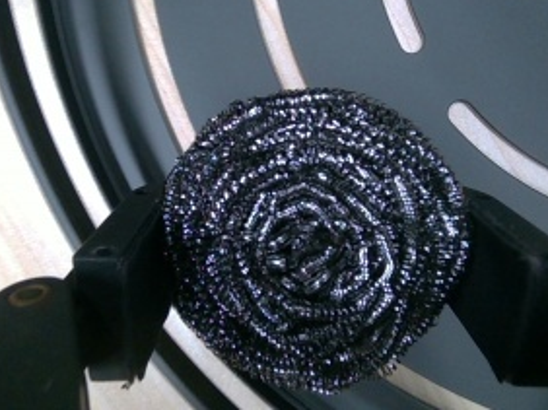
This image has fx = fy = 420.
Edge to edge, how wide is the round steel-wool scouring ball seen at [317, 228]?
5 centimeters, roughly.
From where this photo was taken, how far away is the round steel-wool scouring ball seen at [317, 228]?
It's about 7 centimeters away.
